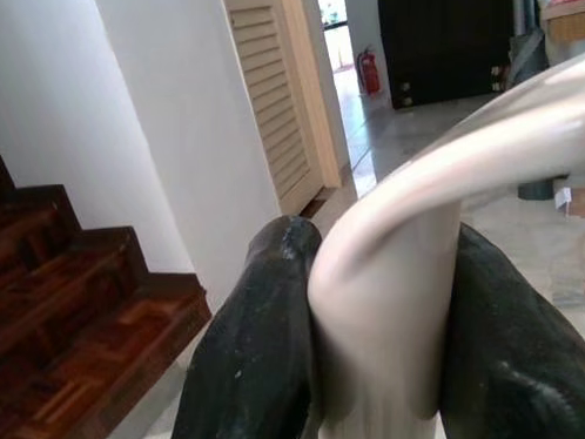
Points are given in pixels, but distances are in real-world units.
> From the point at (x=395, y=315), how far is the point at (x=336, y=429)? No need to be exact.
Approximately 1 inch
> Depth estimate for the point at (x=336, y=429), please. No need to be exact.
Approximately 3 inches
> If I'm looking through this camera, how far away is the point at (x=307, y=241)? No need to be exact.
Approximately 3 inches
